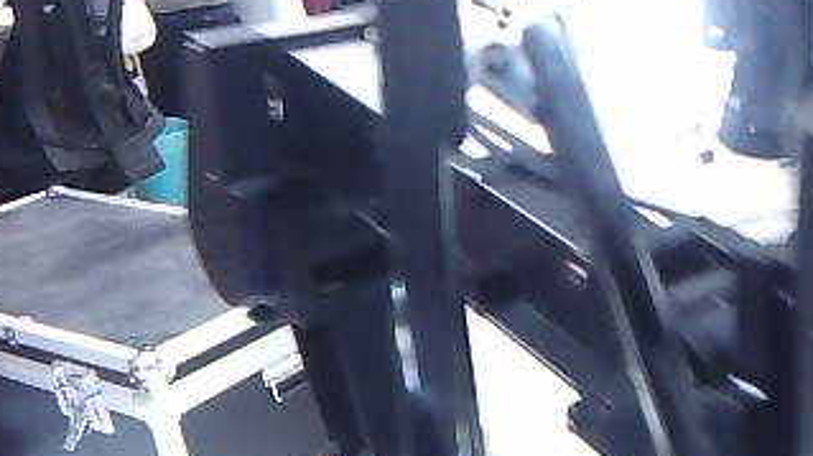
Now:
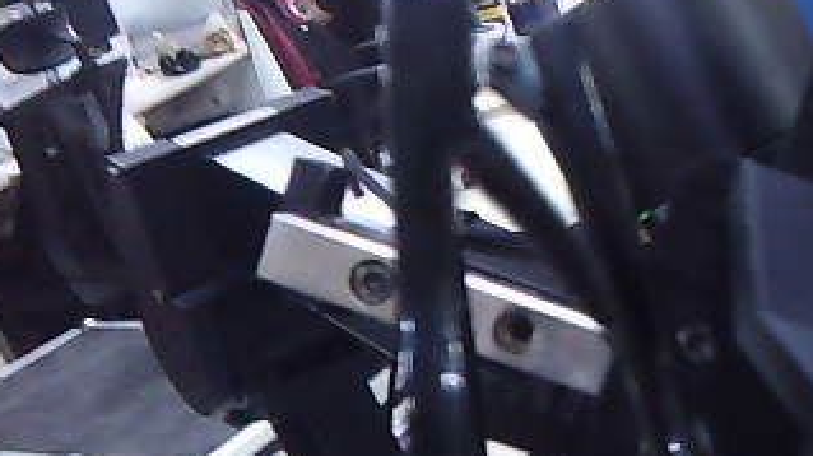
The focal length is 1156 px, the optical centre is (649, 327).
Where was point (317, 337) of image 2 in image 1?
[357, 249]
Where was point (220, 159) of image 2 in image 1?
[300, 56]
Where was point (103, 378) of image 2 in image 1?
[64, 246]
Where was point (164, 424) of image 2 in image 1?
[120, 304]
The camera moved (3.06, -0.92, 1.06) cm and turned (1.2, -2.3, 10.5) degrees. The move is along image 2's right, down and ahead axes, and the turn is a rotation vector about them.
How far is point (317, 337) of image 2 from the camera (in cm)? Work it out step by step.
In image 1: (357, 249)
Lens distortion: small
Without the rotation = (357, 249) rotated by (-1.2, 2.3, -10.5) degrees = (399, 324)
Parallax in x = 399 - 317 = 82 px
Pixels from centre = 399 - 649 = -250 px
Depth = (focal length × move right - pixels from centre × move ahead) / parallax = (1156 × 3.06 - (-250) × 1.06) / 82 = (3537.36 - (-265)) / 82 = 3802.36 / 82 = 46.4 cm
